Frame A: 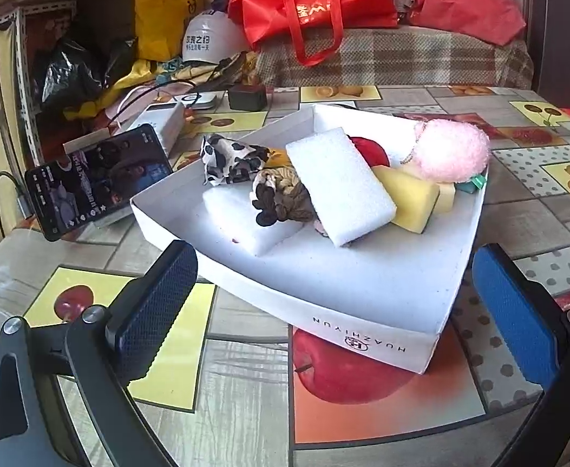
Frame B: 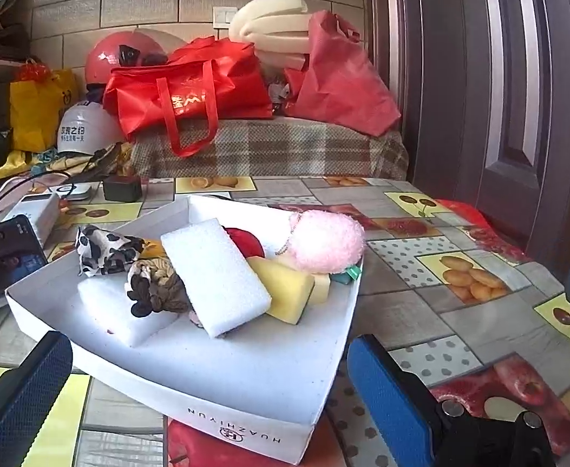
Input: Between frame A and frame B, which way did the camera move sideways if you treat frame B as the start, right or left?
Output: left
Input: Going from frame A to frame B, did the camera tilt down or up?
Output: up
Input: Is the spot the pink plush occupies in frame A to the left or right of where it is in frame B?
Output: right
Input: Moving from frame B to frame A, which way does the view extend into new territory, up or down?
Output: down
